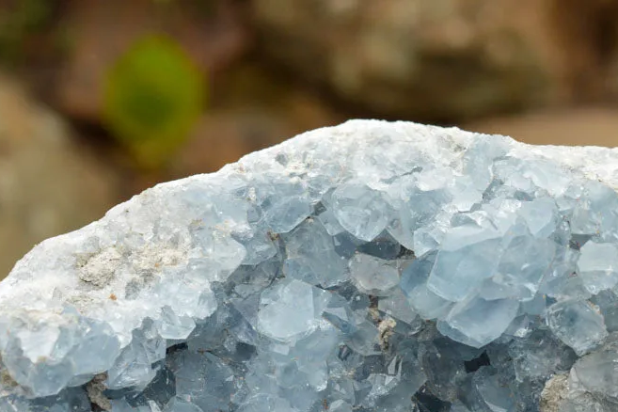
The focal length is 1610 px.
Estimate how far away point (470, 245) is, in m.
0.231
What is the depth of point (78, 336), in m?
0.227
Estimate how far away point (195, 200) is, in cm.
23.6
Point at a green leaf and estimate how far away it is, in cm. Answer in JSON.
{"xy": [153, 99], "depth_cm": 41.5}
